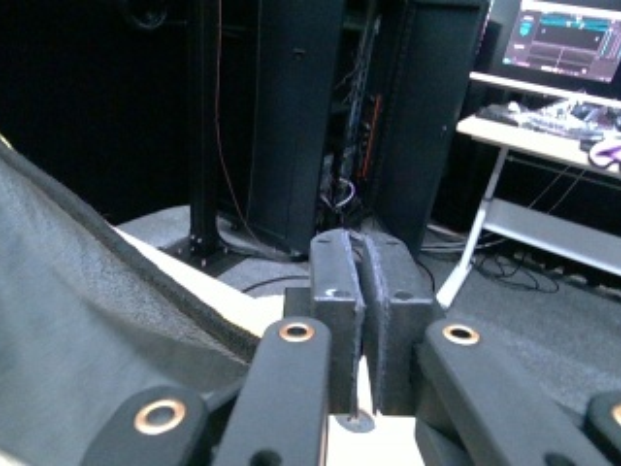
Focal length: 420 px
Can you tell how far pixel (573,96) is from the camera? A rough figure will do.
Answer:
159 centimetres
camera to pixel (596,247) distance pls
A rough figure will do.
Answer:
179 centimetres
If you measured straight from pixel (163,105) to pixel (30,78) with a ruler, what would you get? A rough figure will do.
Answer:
51 centimetres
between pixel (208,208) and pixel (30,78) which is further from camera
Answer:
pixel (208,208)
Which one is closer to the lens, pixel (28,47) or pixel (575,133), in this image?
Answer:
pixel (28,47)
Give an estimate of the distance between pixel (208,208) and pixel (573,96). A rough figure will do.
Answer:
146 centimetres
